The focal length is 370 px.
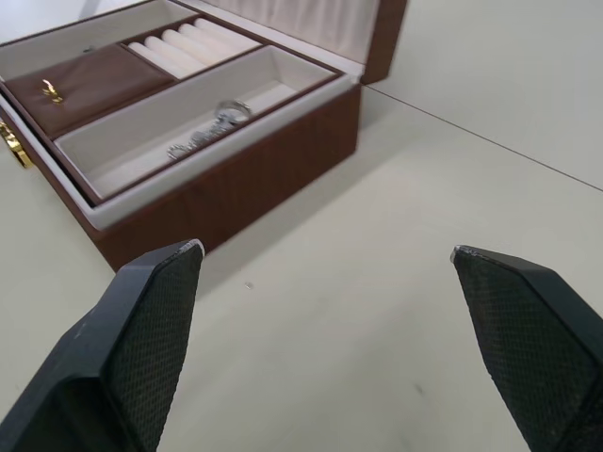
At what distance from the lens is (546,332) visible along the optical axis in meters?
0.066

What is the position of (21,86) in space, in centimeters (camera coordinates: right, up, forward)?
(-16.7, 8.4, 21.6)

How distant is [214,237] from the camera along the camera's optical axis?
201 mm

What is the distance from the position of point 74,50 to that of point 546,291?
354 millimetres

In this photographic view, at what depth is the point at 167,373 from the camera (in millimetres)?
74

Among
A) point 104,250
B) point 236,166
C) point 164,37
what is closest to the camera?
point 104,250

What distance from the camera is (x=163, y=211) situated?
16.8 centimetres

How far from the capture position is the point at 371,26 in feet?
0.724

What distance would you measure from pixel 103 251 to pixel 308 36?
199 mm

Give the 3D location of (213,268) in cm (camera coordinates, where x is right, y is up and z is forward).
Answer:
(-4.7, -2.3, 19.8)

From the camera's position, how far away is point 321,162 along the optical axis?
235 mm

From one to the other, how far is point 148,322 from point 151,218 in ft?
0.359

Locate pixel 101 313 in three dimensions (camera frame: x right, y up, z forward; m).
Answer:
(-0.034, -0.015, 0.063)

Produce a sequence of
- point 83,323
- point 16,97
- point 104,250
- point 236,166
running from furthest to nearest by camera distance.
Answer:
1. point 16,97
2. point 236,166
3. point 104,250
4. point 83,323

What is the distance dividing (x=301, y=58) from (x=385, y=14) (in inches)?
2.47

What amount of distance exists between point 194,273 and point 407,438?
85mm

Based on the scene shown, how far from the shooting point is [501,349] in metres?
0.080

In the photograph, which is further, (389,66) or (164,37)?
(164,37)

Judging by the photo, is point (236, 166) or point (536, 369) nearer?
point (536, 369)

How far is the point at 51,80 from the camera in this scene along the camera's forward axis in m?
0.218

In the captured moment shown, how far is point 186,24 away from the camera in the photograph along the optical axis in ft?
0.912

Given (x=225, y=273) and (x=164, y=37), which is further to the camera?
(x=164, y=37)

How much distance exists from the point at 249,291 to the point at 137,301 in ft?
0.409
